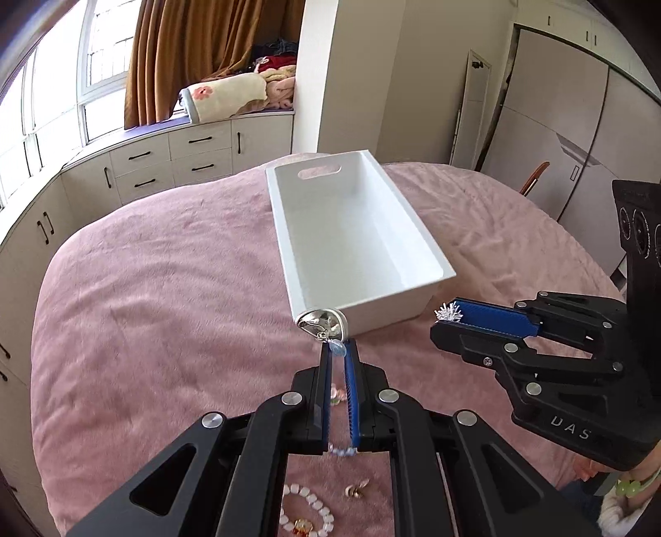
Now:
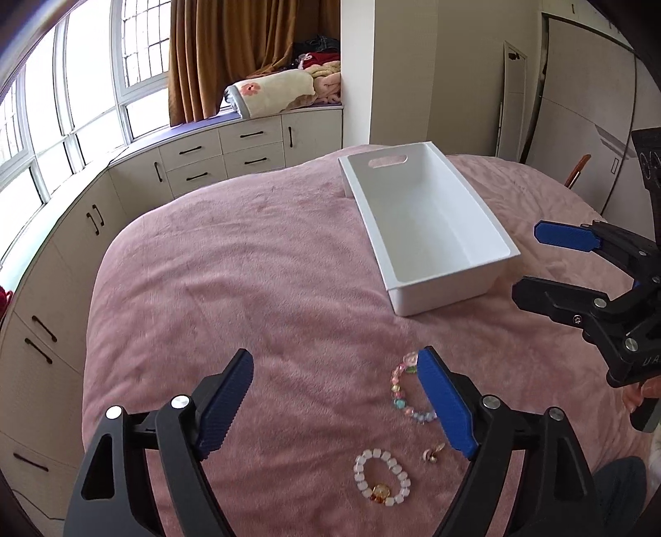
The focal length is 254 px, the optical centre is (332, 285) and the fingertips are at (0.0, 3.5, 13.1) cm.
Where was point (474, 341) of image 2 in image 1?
[403, 369]
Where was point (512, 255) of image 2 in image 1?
[445, 277]
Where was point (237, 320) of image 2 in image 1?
[155, 347]
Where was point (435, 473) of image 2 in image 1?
[360, 508]
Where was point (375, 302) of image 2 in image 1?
[293, 328]
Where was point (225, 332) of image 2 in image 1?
[144, 359]
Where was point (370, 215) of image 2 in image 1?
[286, 232]
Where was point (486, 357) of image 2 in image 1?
[417, 386]
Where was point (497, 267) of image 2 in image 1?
[429, 289]
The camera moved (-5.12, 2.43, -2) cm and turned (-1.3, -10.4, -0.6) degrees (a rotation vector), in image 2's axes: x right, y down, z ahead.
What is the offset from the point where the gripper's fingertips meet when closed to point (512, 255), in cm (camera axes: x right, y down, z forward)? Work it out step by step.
Match in image 1: (445, 277)
Lens distortion: too large to triangulate
Depth by eye: about 25.4 cm
Right of the camera: about 22.0 cm
Down from the camera: about -3.7 cm
Offset = (right, down, depth) - fingertips = (22.0, -3.7, 25.4) - (0.0, 3.5, 13.1) = (22.0, -7.2, 12.3) cm
Between the fingers? no
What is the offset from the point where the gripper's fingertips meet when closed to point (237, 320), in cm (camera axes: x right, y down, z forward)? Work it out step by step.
Match in image 1: (155, 347)
Lens distortion: too large to triangulate
Depth by eye: about 31.7 cm
Right of the camera: about -12.5 cm
Down from the camera: about 4.7 cm
Offset = (right, down, depth) - fingertips = (-12.5, 4.7, 31.7) - (0.0, 3.5, 13.1) = (-12.5, 1.2, 18.6) cm
Between the fingers? no
